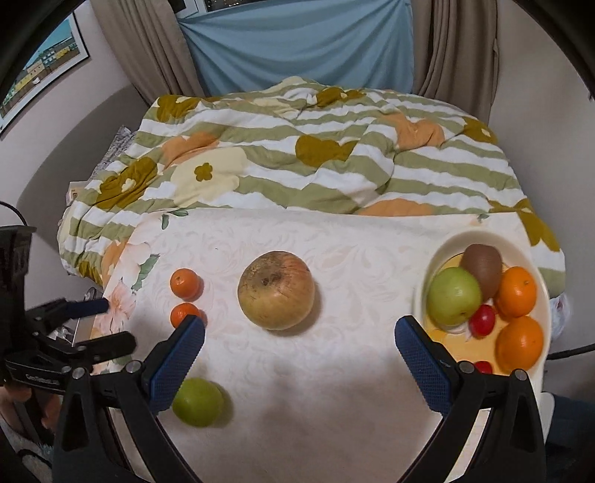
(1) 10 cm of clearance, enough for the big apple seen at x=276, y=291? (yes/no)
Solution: yes
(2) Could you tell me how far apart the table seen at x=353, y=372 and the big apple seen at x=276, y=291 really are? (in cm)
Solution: 10.9 cm
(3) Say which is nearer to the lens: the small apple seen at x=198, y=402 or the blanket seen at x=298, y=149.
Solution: the small apple
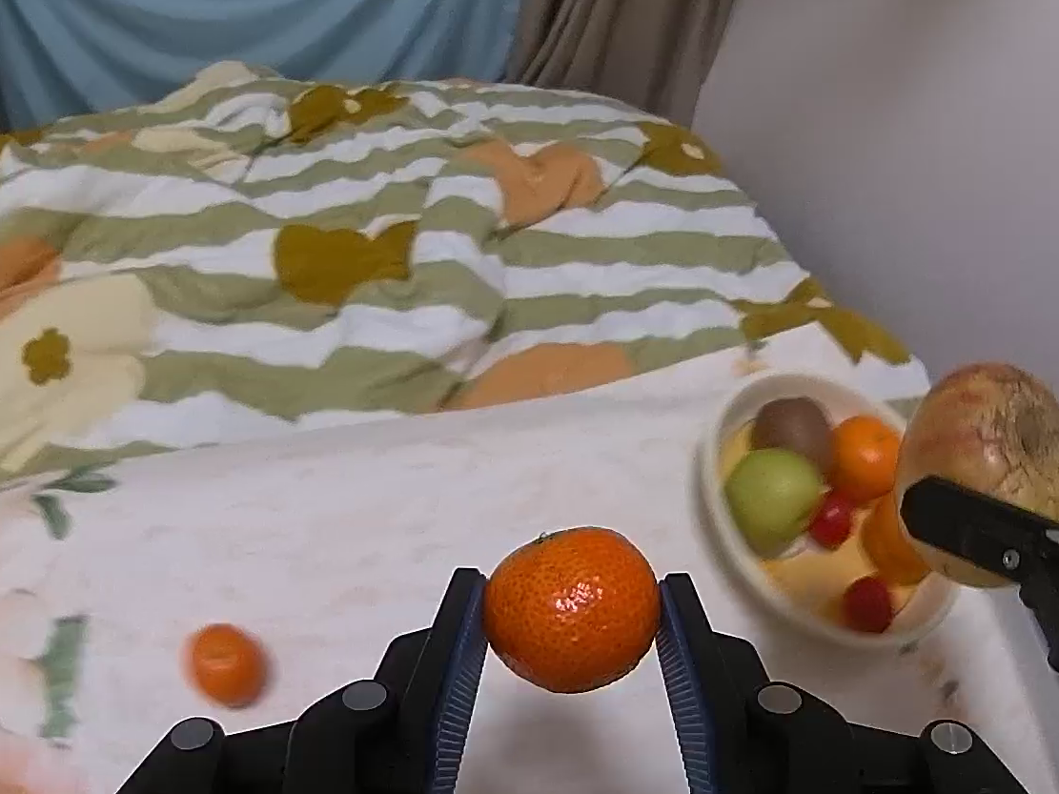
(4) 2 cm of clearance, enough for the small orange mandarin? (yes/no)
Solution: no
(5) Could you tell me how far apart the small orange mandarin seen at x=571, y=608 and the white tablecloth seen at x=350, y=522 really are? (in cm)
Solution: 21.9 cm
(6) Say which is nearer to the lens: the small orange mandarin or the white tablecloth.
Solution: the small orange mandarin
